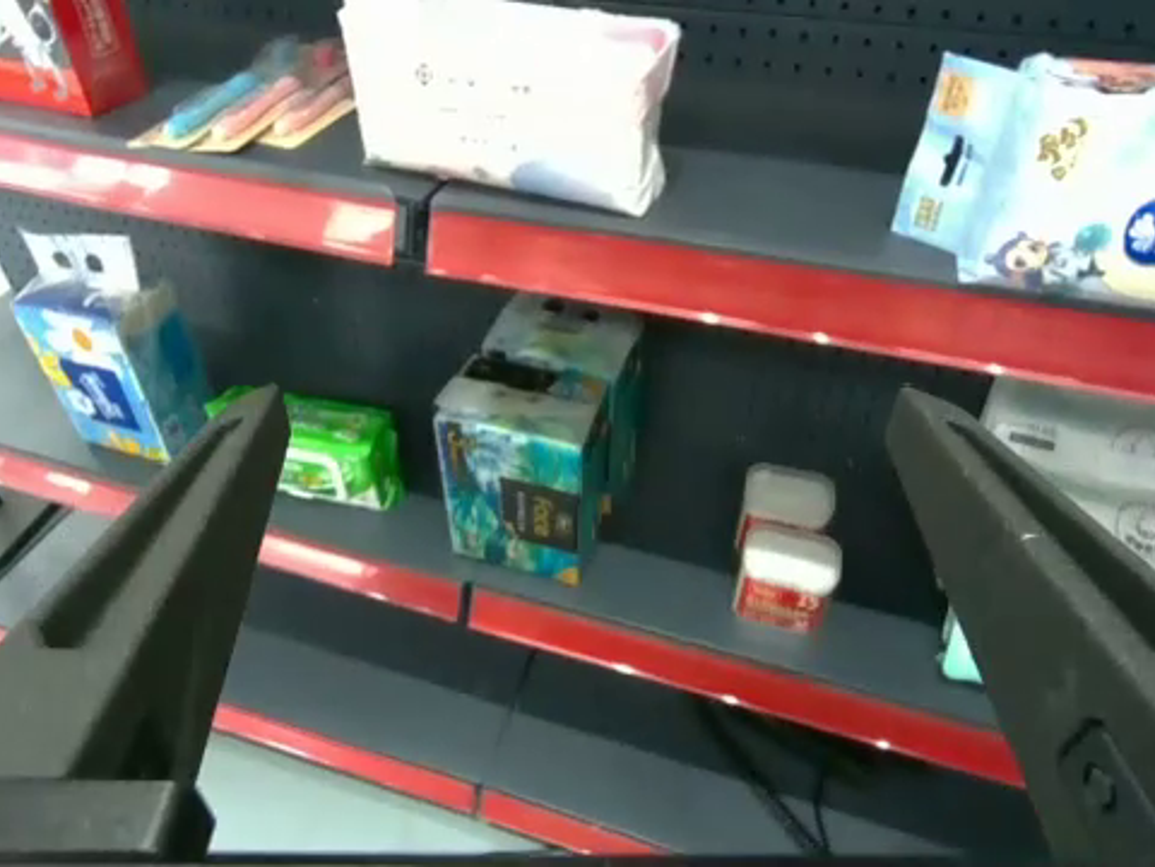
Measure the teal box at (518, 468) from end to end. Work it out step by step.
Physical size ≈ 14.3 cm
Edge pixels: (438, 457), (603, 480)
Size in pixels = √((603 - 438)² + (480 - 457)²) = 167 px
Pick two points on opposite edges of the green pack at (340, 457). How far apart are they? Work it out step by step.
Physical size ≈ 9.4 cm
Edge pixels: (333, 500), (349, 404)
Size in pixels = √((349 - 333)² + (500 - 404)²) = 97 px
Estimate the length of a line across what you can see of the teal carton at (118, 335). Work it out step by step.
Physical size ≈ 15.1 cm
Edge pixels: (43, 373), (175, 307)
Size in pixels = √((175 - 43)² + (373 - 307)²) = 148 px
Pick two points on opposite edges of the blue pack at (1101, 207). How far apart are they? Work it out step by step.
Physical size ≈ 11.1 cm
Edge pixels: (1097, 296), (1110, 63)
Size in pixels = √((1110 - 1097)² + (296 - 63)²) = 233 px
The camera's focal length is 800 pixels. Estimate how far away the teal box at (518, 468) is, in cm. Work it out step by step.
Depth = focal length · physical size / size in pixels = 800 · 14.3 / 167 = 68.5 cm
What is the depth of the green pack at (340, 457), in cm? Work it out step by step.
Depth = focal length · physical size / size in pixels = 800 · 9.4 / 97 = 77.5 cm
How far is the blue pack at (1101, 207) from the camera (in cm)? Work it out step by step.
Depth = focal length · physical size / size in pixels = 800 · 11.1 / 233 = 38.1 cm
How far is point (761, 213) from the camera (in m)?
0.486
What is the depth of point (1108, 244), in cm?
39.3
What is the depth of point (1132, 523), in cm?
66.1
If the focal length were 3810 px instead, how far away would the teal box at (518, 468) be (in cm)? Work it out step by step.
Depth = focal length · physical size / size in pixels = 3810 · 14.3 / 167 = 326.2 cm
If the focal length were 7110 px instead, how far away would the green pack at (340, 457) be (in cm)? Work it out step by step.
Depth = focal length · physical size / size in pixels = 7110 · 9.4 / 97 = 689.0 cm
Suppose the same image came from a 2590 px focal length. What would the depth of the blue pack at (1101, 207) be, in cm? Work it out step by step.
Depth = focal length · physical size / size in pixels = 2590 · 11.1 / 233 = 123.4 cm
